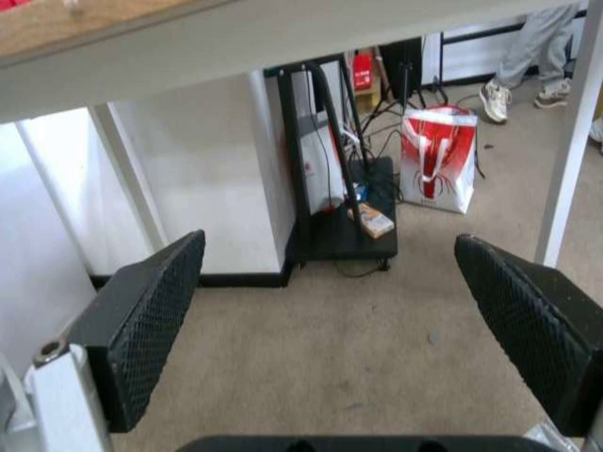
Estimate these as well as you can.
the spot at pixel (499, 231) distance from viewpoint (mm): 1133
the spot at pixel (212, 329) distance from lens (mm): 1035
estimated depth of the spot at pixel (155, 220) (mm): 1087
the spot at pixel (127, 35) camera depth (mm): 208
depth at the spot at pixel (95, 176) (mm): 1106
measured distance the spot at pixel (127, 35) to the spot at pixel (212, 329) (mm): 919
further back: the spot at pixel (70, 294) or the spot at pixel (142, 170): spot at pixel (70, 294)
